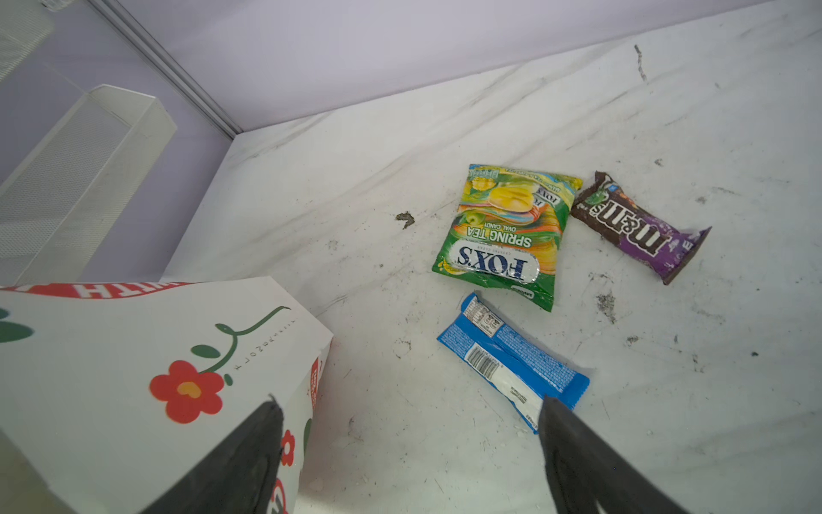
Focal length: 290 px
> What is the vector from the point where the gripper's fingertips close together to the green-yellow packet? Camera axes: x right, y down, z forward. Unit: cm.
(10.8, -6.4, 22.5)
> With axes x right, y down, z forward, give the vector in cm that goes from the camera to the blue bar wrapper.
(9.4, 9.8, 28.1)
